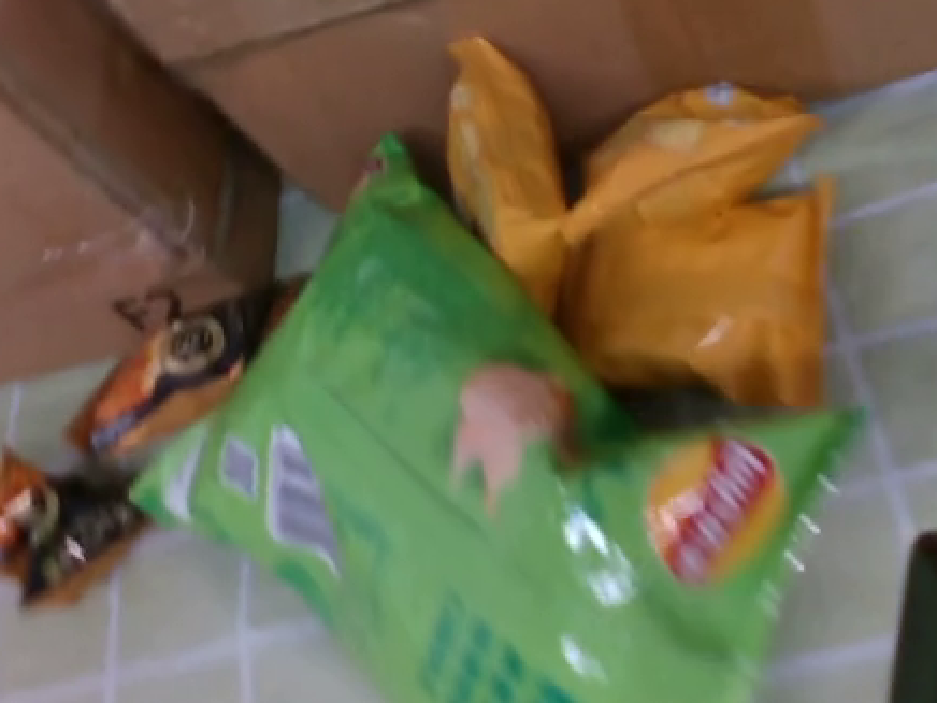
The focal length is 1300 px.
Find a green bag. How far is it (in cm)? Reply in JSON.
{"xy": [484, 553], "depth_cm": 29.8}
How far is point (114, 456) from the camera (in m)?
0.428
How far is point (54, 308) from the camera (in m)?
0.432
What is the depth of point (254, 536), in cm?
37.7
